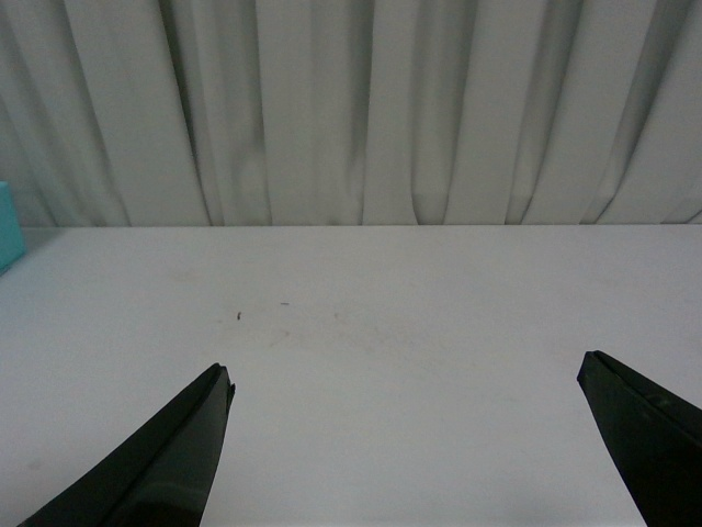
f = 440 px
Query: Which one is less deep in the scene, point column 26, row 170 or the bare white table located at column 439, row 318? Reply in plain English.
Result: Looking at point column 26, row 170 and the bare white table located at column 439, row 318, what sits nearer the lens is the bare white table located at column 439, row 318.
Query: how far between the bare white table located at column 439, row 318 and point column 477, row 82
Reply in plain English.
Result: The real-world distance between the bare white table located at column 439, row 318 and point column 477, row 82 is approximately 12.0 inches.
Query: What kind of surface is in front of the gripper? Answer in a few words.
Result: A flat white tabletop
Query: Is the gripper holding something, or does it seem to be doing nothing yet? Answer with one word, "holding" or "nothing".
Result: Nothing
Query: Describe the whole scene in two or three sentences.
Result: Two dark gripper fingers reach in from the bottom corners over a mostly empty white surface with a few small dark marks on it. A pale grey curtain with vertical folds hangs behind it. Part of a teal object shows at the left edge.
